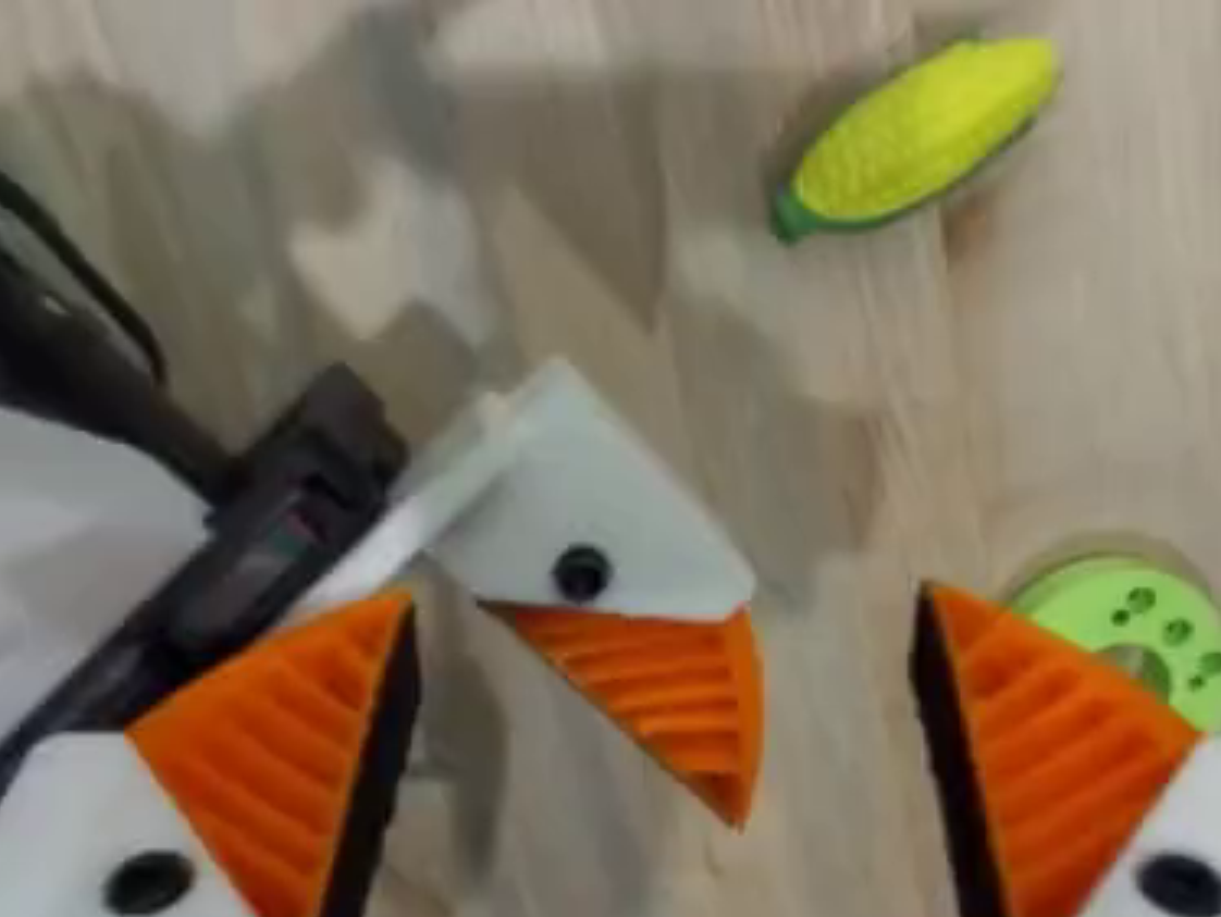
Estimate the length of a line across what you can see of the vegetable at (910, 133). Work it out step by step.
Real size ≈ 3.6 cm
Edge pixels: (878, 85), (949, 191)
Size in pixels = √((949 − 878)² + (191 − 85)²) = 128 px
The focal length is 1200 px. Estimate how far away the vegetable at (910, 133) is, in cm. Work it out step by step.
Distance = focal length × real size ÷ size in pixels = 1200 × 3.6 ÷ 128 = 33.8 cm
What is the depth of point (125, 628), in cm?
19.1
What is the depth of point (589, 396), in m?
0.201
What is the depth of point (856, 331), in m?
0.383
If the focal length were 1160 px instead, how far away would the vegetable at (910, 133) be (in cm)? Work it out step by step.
Distance = focal length × real size ÷ size in pixels = 1160 × 3.6 ÷ 128 = 32.6 cm
